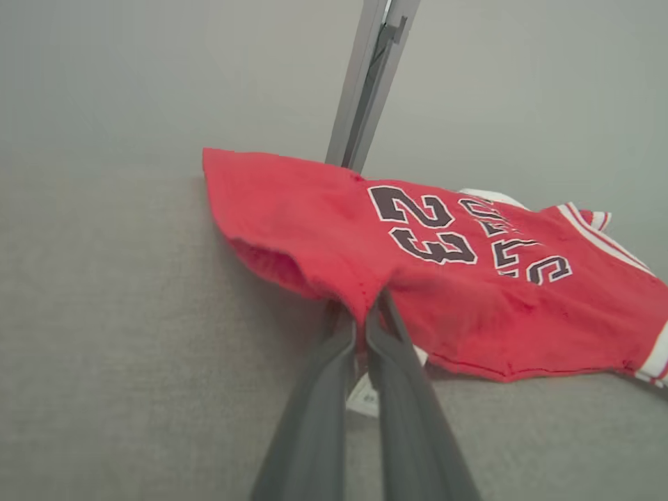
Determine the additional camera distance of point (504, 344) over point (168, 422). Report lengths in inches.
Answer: Something like 2.3 inches.
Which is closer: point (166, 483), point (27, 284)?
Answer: Point (166, 483) is closer.
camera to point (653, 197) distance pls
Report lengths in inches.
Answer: It's about 29.7 inches away.
